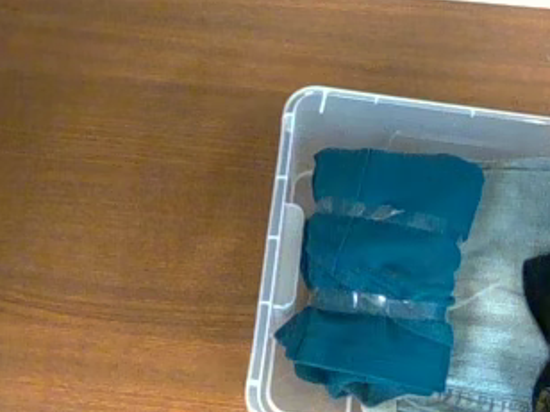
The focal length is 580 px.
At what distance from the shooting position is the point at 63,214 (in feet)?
1.916

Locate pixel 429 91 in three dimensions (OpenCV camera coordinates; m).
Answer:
(0.171, -0.127, 0.653)

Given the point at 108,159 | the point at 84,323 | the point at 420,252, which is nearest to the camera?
the point at 420,252

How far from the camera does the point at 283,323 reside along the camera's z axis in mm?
490

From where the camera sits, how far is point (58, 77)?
0.646m

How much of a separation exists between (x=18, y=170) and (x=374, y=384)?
419 mm

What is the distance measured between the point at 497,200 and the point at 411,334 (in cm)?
15.2

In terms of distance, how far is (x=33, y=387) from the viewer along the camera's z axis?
52.0cm

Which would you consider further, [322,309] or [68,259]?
[68,259]

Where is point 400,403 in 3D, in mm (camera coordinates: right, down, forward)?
(98, 155, 452)

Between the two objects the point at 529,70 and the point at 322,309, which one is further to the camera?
the point at 529,70

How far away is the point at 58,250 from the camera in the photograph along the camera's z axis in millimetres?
570

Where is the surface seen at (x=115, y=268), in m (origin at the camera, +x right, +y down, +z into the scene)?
(-0.158, 0.062, 0.565)

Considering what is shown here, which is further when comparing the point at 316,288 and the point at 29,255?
the point at 29,255

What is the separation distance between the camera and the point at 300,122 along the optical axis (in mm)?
496

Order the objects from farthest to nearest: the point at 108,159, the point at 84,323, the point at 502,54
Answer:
the point at 502,54 → the point at 108,159 → the point at 84,323

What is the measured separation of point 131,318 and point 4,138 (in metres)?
0.247

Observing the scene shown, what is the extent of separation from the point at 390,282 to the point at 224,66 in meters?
0.340

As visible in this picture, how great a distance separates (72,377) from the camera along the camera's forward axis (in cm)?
52.5

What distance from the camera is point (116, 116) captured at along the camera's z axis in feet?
2.065

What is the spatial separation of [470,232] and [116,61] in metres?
0.429

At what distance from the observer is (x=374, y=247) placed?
44.9cm

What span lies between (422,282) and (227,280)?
203mm
